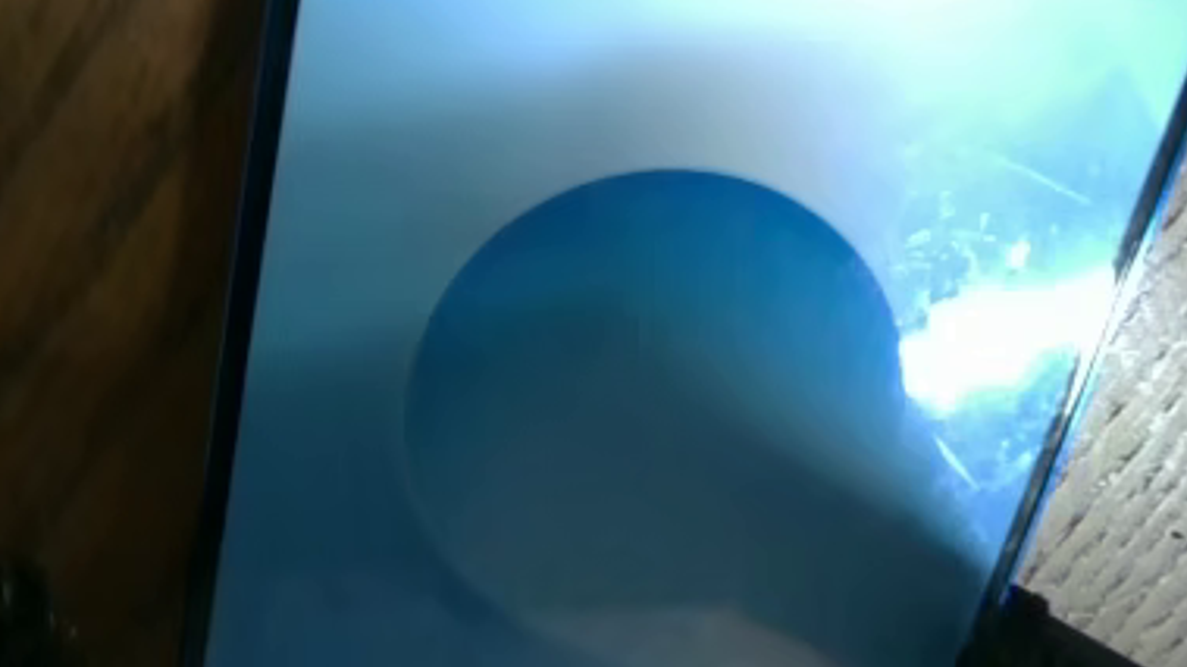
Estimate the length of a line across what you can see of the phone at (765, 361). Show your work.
Real size ≈ 8.0 cm
Edges: (233, 285), (1080, 406)
Size in pixels = sqrt((1080 - 233)^2 + (406 - 285)^2) = 856 px
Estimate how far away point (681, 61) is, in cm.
8.6
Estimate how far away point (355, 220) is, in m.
0.087
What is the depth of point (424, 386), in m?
0.091
